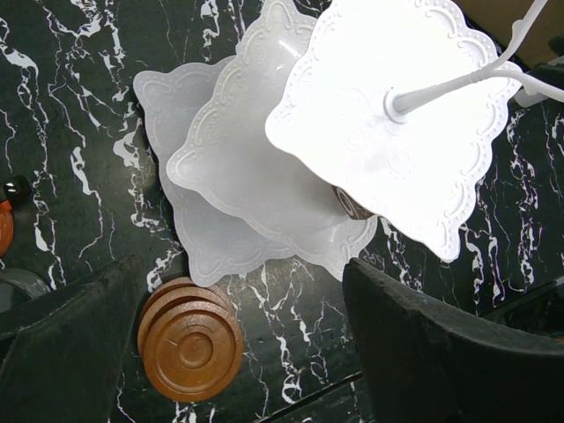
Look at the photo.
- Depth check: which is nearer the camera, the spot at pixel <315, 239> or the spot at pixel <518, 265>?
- That would be the spot at pixel <315, 239>.
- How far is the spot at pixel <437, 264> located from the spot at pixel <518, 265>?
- Roughly 6.8 inches.
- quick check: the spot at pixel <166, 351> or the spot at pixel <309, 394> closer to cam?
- The spot at pixel <166, 351> is the nearer one.
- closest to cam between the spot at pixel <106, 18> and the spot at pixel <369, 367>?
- The spot at pixel <369, 367>, I think.
